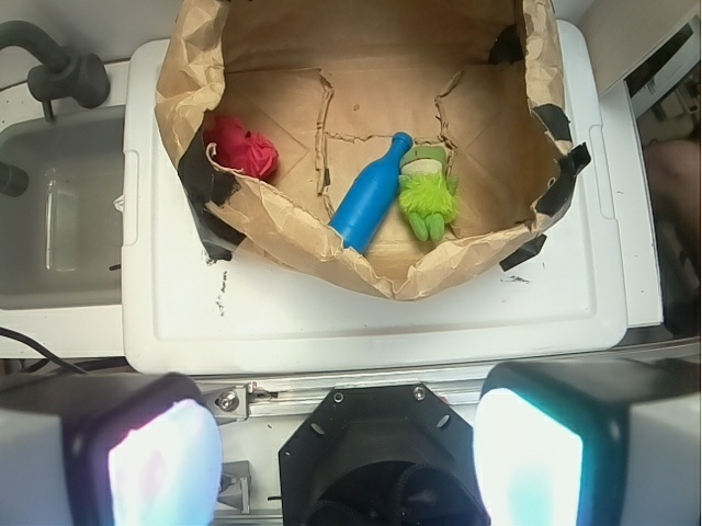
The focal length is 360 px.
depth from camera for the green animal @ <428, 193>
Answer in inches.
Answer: Approx. 10.5 in
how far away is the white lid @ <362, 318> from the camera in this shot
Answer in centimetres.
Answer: Approx. 28.8 cm
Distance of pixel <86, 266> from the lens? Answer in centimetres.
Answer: Approx. 30.8 cm
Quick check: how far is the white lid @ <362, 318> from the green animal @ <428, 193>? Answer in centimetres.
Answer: Approx. 10.8 cm
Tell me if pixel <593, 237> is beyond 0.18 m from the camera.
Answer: Yep
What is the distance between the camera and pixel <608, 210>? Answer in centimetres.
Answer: Approx. 29.0 cm
